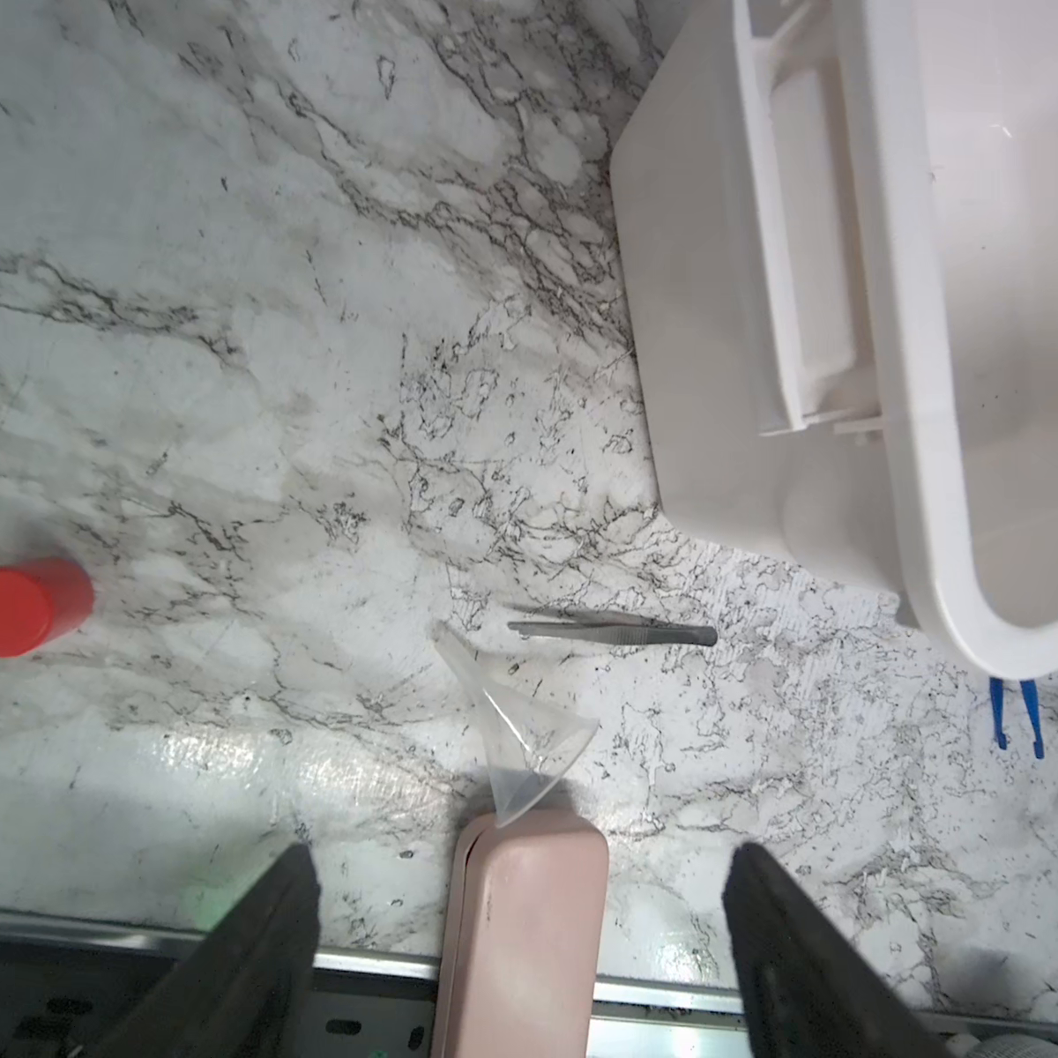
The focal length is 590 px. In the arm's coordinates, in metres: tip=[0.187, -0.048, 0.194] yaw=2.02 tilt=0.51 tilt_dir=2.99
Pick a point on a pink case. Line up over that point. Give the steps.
Pink case: pixel (526, 897)
Spot straight below the gripper: (390, 638)
Error right in the picture ~ 0.054 m
Error up in the picture ~ -0.105 m
Picture right, in the arm's axes = (cos(yaw), sin(yaw)) = (cos(2.02), sin(2.02)) = (-0.434, 0.901)
Picture up, in the arm's axes = (-sin(yaw), cos(yaw)) = (-0.901, -0.434)
Move = error right * picture right + error up * picture up = 0.054 * (-0.434, 0.901) + (-0.105) * (-0.901, -0.434) = (0.071, 0.094) m
Target = tip + move = (0.187, -0.048) + (0.071, 0.094) = (0.258, 0.046) m
Distance to move = sqrt(0.071**2 + 0.094**2) = 0.118 m
Lined up before the move (within 0.02 m)? 0.118 >= 0.02, so no
